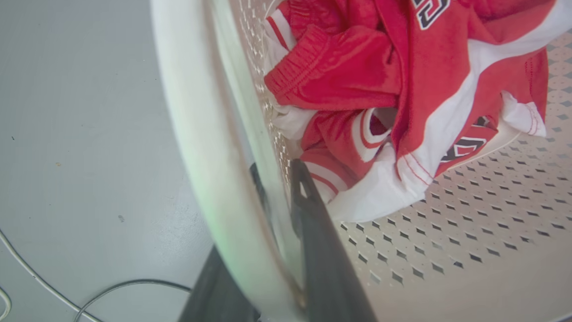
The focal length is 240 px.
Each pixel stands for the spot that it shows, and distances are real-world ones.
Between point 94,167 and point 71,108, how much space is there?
110mm

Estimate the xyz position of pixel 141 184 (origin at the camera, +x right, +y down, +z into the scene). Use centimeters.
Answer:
(-25.0, 4.1, 42.0)

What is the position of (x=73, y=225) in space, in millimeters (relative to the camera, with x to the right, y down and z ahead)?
(-390, 120, 437)

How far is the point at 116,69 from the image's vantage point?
1.324ft

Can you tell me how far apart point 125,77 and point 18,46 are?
19.5cm

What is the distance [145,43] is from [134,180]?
237 mm

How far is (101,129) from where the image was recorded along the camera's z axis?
42.0cm

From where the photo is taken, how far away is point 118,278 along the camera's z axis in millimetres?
424

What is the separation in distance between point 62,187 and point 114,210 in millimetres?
110

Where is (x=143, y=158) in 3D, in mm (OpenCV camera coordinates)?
(-247, -5, 419)

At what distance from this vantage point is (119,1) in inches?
15.06

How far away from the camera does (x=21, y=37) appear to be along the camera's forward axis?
0.379m

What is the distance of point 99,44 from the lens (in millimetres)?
394

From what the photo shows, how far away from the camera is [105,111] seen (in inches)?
16.37

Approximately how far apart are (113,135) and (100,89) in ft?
0.268

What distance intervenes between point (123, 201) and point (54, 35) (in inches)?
12.14

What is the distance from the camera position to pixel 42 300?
424mm

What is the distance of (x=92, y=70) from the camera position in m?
0.401
